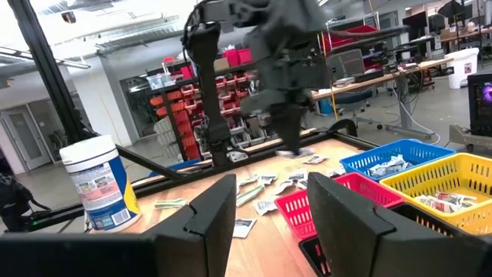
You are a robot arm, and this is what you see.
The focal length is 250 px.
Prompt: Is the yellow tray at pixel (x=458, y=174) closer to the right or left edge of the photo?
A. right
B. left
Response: A

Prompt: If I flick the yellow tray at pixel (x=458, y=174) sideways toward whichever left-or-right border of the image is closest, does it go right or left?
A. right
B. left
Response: A

